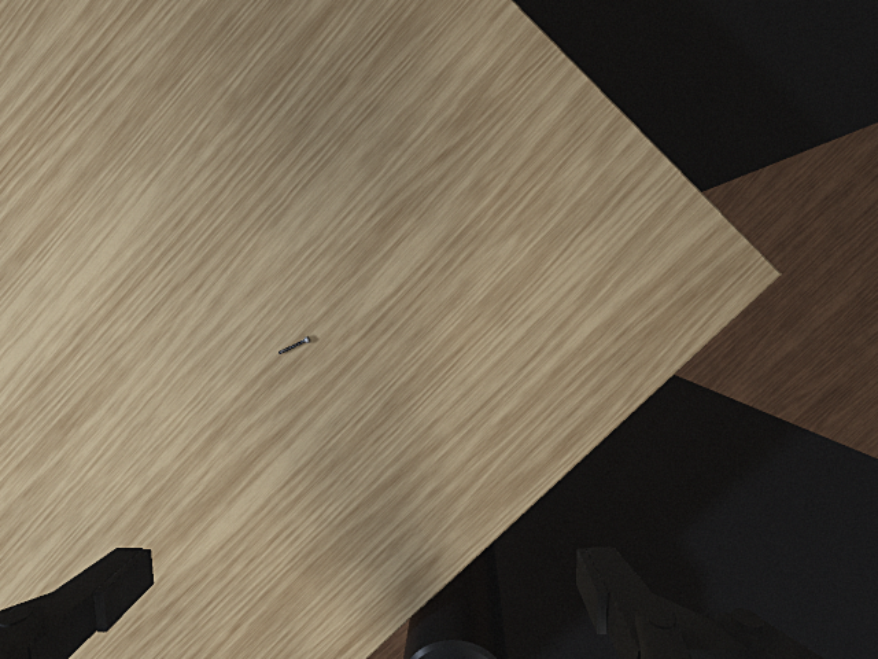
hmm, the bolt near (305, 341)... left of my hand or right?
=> left
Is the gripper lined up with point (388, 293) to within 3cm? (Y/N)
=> N
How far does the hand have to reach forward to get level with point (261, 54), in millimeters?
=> 251
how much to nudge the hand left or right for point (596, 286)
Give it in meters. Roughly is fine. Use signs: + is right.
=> 0.13
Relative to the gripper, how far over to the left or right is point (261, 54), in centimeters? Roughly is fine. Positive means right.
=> -12
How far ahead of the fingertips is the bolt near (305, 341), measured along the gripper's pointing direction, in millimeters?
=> 242
